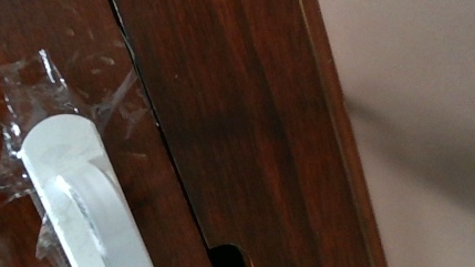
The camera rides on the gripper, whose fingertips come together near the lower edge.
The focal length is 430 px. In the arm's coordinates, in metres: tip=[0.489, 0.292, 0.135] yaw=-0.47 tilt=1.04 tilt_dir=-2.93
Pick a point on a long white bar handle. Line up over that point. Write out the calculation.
Long white bar handle: pixel (66, 163)
Where the gripper would land: (398, 106)
Error right in the picture ≈ -0.052 m
Error up in the picture ≈ 0.020 m, after correcting for the viewing angle (in raw pixels, the point is below the landing spot)
Picture right, in the arm's axes = (cos(yaw), sin(yaw)) = (cos(-0.47), sin(-0.47)) = (0.892, -0.453)
Picture up, in the arm's axes = (-sin(yaw), cos(yaw)) = (0.453, 0.892)
Move = error right × picture right + error up × picture up = -0.052 × (0.892, -0.453) + 0.020 × (0.453, 0.892) = (-0.037, 0.041) m
Target = tip + move = (0.489, 0.292) + (-0.037, 0.041) = (0.452, 0.333) m
Distance to move = √((-0.037)² + 0.041²) = 0.055 m
Lined up before the move (within 0.02 m)? 0.055 ≥ 0.02, so no
